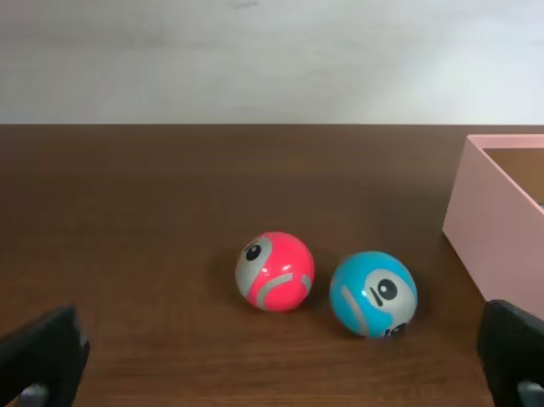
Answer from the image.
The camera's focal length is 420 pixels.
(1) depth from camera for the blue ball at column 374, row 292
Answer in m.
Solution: 0.267 m
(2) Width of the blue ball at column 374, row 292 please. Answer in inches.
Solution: 2.3 in
